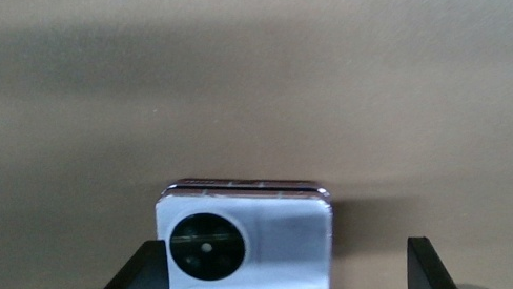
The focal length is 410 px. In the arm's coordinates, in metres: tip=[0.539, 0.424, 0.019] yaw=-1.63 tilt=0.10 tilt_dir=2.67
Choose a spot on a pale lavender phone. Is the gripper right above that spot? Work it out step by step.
Pale lavender phone: pixel (246, 265)
Where the gripper would land: (289, 235)
Offset right in the picture ~ -0.019 m
Offset up in the picture ~ -0.014 m
Picture right, in the arm's axes = (cos(yaw), sin(yaw)) = (cos(-1.63), sin(-1.63)) = (-0.059, -0.998)
Picture up, in the arm's axes = (-sin(yaw), cos(yaw)) = (0.998, -0.059)
Move = offset right * picture right + offset up * picture up = -0.019 * (-0.059, -0.998) + (-0.014) * (0.998, -0.059) = (-0.013, 0.020) m
Goal = tip + move = (0.539, 0.424) + (-0.013, 0.020) = (0.526, 0.444) m
Distance to move = sqrt((-0.013)**2 + 0.020**2) = 0.024 m
Lined up (within 0.02 m)? 0.024 >= 0.02, so no
